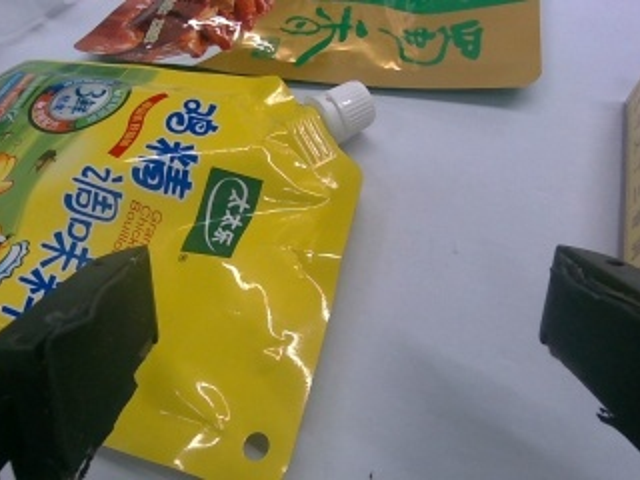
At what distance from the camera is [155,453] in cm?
11.7

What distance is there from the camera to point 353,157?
18.0 centimetres

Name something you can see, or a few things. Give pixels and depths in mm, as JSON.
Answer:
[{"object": "pouch", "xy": [179, 249], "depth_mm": 142}]

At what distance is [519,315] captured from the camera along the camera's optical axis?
0.460 ft

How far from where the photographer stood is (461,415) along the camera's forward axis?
12.6 centimetres

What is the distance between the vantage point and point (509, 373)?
131mm

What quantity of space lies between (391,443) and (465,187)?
0.317 ft

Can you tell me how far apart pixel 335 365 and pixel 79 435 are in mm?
83

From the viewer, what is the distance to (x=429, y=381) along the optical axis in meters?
0.131

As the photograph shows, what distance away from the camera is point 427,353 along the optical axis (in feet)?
0.446

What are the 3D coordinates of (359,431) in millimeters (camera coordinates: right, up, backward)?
(11, -55, -126)

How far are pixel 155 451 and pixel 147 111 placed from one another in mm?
121

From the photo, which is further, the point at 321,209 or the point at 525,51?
the point at 525,51

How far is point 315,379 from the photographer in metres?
0.134

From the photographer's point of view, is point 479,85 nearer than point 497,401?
No

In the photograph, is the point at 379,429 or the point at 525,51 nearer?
the point at 379,429

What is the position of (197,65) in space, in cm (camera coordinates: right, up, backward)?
(-6.0, 8.6, -21.1)

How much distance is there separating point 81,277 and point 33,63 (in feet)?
0.619
